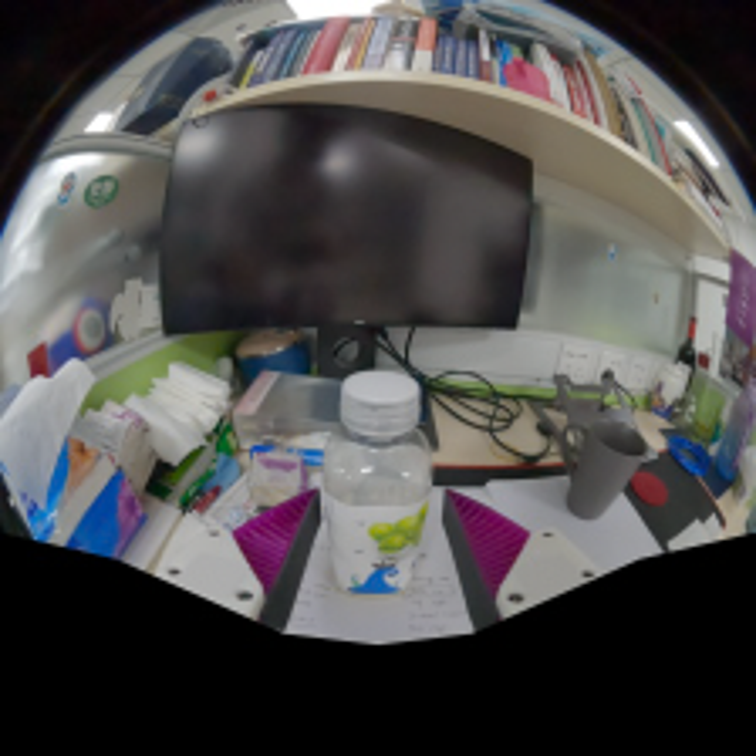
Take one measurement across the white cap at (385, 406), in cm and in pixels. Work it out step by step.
True size ≈ 3.8 cm
Edge pixels: (342, 406), (420, 406)
Size in pixels = 420 - 342 = 78 px
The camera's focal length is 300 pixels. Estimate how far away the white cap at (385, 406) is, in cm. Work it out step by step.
Depth = focal length · true size / size in pixels = 300 · 3.8 / 78 = 14.6 cm
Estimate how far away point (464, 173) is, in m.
0.342
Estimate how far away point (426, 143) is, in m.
0.312
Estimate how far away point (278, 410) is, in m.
0.360
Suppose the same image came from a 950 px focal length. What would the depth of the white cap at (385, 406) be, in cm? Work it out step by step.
Depth = focal length · true size / size in pixels = 950 · 3.8 / 78 = 46.3 cm
